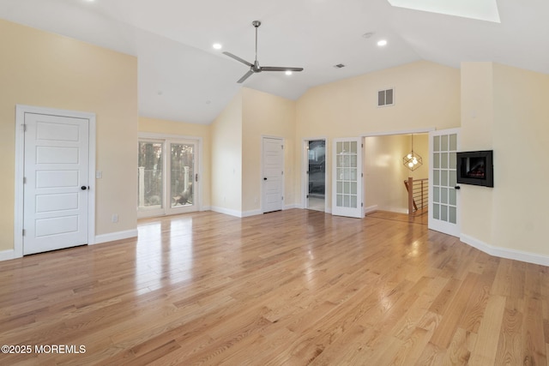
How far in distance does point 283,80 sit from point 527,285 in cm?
622

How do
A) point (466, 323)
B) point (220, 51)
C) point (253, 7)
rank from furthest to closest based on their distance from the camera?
point (220, 51)
point (253, 7)
point (466, 323)

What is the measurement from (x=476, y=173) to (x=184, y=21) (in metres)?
5.24

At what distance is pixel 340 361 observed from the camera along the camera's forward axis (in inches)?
68.6

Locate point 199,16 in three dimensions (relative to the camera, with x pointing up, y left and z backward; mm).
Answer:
(2517, 1135, -3881)

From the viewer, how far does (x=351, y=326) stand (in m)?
2.13

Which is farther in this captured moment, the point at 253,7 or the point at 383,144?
the point at 383,144

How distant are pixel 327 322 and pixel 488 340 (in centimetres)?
120

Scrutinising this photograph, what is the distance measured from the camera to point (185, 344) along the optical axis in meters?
1.91

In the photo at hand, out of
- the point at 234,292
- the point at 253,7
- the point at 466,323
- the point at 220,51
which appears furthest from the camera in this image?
the point at 220,51

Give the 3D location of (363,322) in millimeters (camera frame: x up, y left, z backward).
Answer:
(-1187, -754, -2178)

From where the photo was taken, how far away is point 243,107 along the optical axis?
22.2 feet

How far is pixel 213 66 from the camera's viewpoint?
5.65 metres

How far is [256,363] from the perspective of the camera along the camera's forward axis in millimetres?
1717

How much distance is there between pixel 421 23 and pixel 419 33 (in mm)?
453

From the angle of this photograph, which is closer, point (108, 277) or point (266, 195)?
point (108, 277)

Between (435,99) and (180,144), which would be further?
(180,144)

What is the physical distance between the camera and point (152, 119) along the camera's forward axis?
22.4 ft

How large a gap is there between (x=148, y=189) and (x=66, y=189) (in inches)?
114

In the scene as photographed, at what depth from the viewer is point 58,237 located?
4066mm

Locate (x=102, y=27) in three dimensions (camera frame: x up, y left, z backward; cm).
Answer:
(240, 266, -396)

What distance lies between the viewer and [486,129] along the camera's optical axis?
3.94 meters

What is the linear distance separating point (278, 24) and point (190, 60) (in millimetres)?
2126
